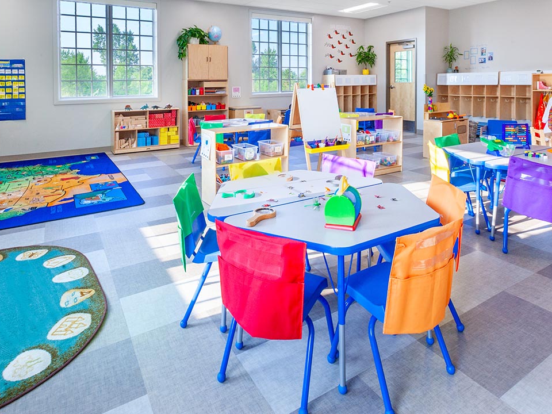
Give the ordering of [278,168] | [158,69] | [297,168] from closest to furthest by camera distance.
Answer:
1. [278,168]
2. [297,168]
3. [158,69]

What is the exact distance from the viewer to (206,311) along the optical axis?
299 cm

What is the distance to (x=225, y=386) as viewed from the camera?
223cm

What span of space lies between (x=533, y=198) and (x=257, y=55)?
911 cm

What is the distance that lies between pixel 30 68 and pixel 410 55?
9.28 m

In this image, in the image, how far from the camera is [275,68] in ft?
39.0

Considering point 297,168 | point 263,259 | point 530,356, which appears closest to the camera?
point 263,259

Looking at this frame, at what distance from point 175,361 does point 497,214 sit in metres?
4.25

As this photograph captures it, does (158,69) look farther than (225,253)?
Yes

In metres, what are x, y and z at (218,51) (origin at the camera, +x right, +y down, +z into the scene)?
(-1.34, -3.60, 10.11)

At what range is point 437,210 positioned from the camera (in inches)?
103

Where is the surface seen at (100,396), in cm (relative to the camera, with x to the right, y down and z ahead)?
(-88, 94, 216)

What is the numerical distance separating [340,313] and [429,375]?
1.99 feet

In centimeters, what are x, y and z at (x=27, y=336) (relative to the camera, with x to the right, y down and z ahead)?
(-152, 79, 264)

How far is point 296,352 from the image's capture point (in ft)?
8.30

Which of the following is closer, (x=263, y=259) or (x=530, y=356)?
(x=263, y=259)

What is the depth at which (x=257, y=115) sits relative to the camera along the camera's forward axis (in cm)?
767

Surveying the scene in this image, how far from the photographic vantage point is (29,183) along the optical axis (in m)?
6.64

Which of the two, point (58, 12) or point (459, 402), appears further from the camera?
point (58, 12)

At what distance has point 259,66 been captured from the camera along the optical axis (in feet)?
38.1

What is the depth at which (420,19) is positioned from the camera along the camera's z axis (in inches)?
451

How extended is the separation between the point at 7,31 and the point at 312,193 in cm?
821

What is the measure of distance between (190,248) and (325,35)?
1108 cm
